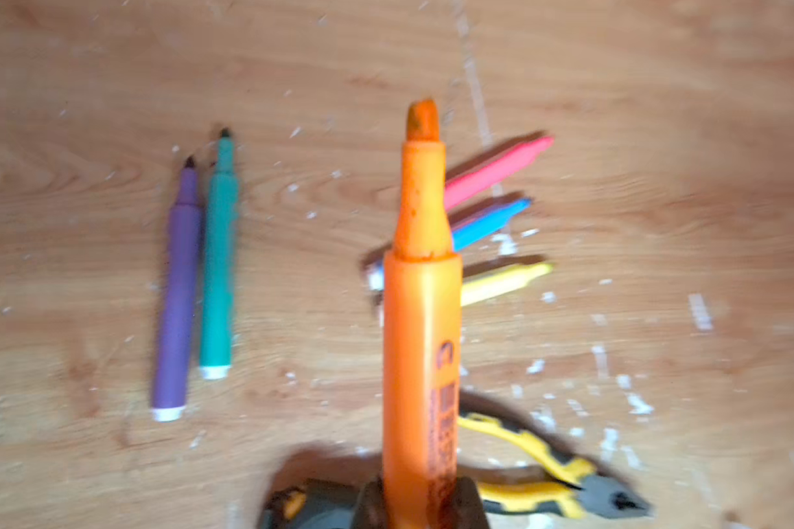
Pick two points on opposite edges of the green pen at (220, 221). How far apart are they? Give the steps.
Actual size ~ 12.5 cm
Opposite edges: (214, 380), (225, 128)
Apparent size = sqrt((225 - 214)**2 + (380 - 128)**2) = 252 px
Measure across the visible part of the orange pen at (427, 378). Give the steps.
Actual size ~ 1.4 cm
Opposite edges: (383, 378), (458, 379)
Apparent size = sqrt((458 - 383)**2 + (379 - 378)**2) = 75 px
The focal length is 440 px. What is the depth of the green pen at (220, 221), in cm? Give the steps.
Depth = focal length * actual size / apparent size = 440 * 12.5 / 252 = 21.8 cm
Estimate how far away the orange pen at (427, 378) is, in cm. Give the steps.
Depth = focal length * actual size / apparent size = 440 * 1.4 / 75 = 8.2 cm
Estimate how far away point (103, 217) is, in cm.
22.1
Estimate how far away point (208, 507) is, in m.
0.218
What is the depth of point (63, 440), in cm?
20.3
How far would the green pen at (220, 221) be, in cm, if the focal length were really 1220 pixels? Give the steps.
Depth = focal length * actual size / apparent size = 1220 * 12.5 / 252 = 60.5 cm
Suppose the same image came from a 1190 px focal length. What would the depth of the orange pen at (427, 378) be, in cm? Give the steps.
Depth = focal length * actual size / apparent size = 1190 * 1.4 / 75 = 22.2 cm
